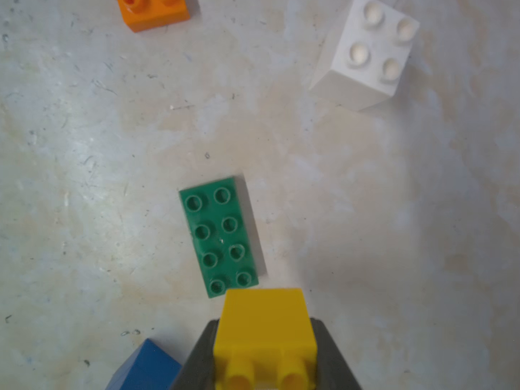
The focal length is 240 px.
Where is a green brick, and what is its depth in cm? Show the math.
Pixel: (208, 201)
Edge pixels: (194, 244), (246, 230)
Size in the image = √((246 - 194)² + (244 - 230)²) = 54 px
Physical size ≈ 3.1 cm
Depth = focal length × physical size / size in the image = 240 × 3.1 / 54 = 13.8 cm
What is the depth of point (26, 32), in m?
0.125
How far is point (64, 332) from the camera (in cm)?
15.1
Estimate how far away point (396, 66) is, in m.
0.106
